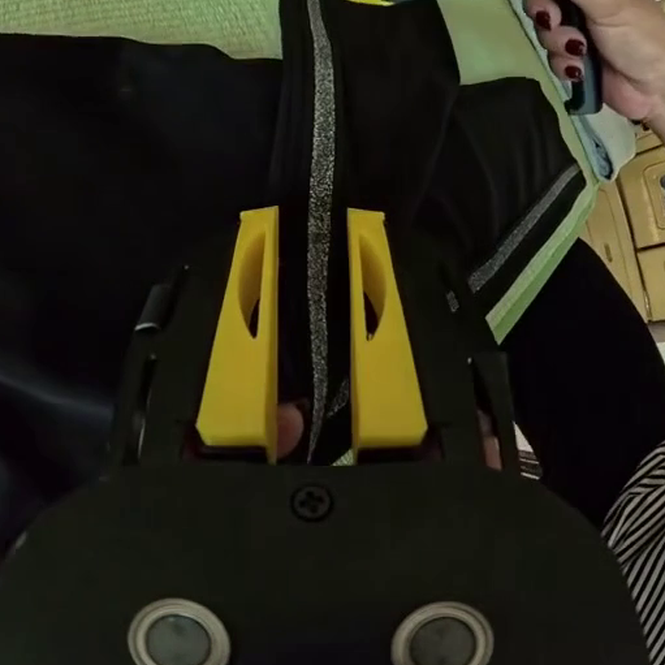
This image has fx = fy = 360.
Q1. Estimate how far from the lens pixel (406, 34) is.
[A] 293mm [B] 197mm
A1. [A]

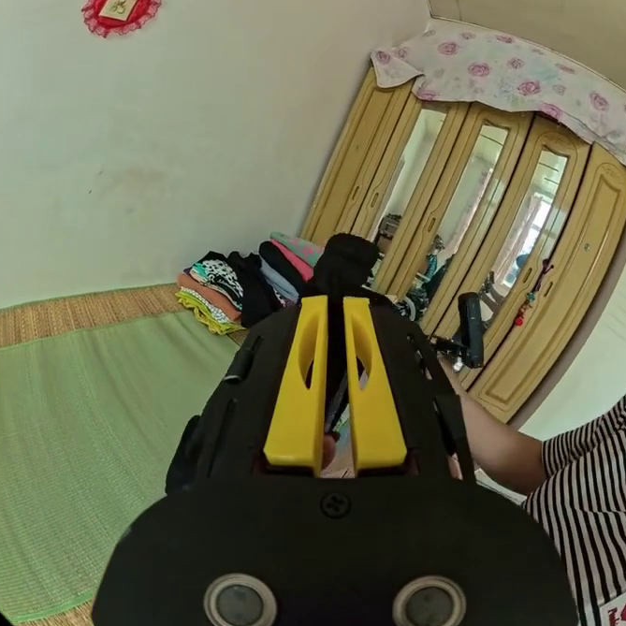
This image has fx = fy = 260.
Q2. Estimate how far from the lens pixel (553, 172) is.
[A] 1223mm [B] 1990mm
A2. [A]

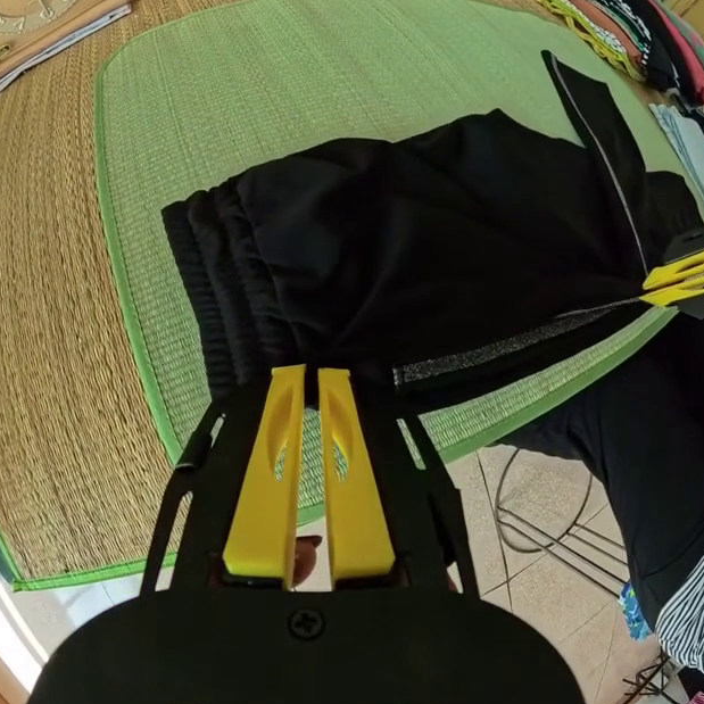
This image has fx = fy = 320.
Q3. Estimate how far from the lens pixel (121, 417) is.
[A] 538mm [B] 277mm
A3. [B]

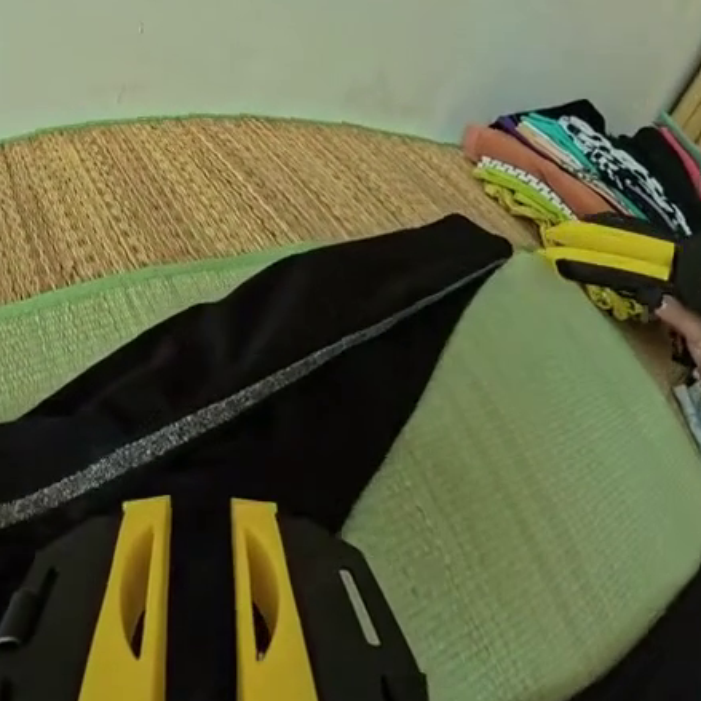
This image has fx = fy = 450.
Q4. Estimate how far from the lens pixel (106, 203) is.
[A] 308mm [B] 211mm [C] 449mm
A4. [C]

